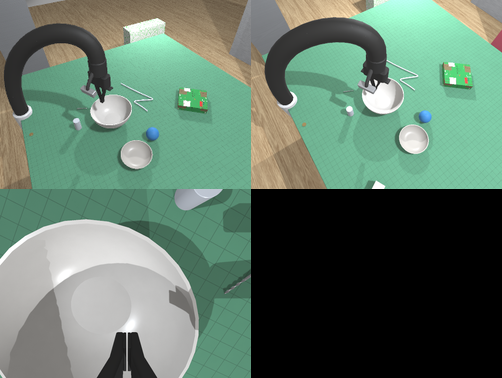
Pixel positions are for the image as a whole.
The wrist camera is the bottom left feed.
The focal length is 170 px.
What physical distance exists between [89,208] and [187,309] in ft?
0.505

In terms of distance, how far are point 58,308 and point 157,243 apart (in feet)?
0.480

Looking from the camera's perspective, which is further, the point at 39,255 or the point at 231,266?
the point at 231,266

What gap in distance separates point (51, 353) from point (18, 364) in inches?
1.44

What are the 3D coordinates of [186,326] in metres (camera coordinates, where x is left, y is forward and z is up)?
(-0.059, 0.166, -0.042)

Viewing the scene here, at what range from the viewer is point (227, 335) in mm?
233

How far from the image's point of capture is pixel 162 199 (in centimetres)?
19.6

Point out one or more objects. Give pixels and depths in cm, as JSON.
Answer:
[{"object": "bowl", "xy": [91, 302], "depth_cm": 21.9}, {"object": "cylinder", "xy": [193, 197], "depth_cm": 15.5}]

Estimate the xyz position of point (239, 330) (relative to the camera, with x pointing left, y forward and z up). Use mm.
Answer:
(-155, 232, -63)

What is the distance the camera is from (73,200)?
0.197m

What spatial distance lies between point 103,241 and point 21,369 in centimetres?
15.5

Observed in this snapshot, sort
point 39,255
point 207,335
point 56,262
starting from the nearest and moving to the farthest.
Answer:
point 39,255 → point 56,262 → point 207,335

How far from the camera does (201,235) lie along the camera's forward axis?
205 millimetres

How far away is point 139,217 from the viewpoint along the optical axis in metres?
0.200

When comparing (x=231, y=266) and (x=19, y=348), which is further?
(x=231, y=266)

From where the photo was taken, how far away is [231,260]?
211 mm

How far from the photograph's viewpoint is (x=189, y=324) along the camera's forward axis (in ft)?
0.520

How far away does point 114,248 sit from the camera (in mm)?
178
